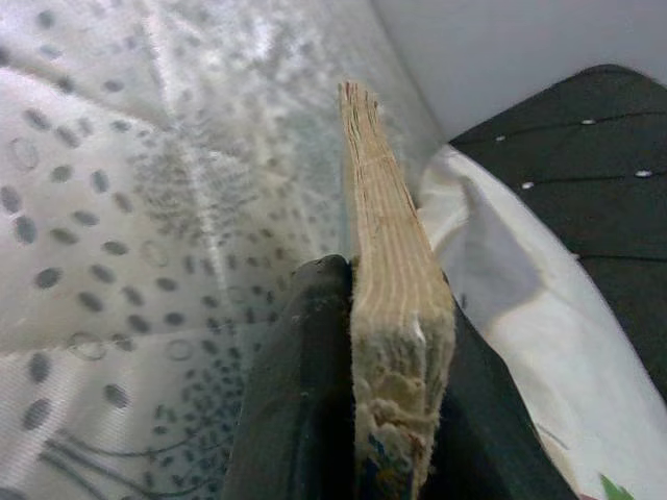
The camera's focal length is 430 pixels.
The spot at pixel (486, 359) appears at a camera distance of 6.8 cm.
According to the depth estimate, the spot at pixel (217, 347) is 16.4 cm from the camera.
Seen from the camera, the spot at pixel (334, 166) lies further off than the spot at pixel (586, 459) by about 8.7 cm.
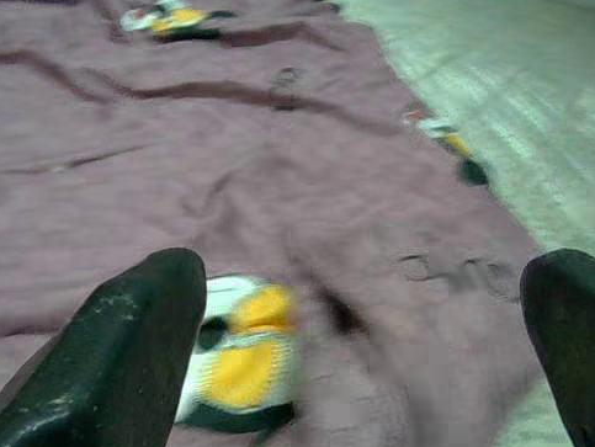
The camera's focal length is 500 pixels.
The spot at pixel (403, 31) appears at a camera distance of 84.2 cm.
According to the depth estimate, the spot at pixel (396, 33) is 81.9 cm from the camera.
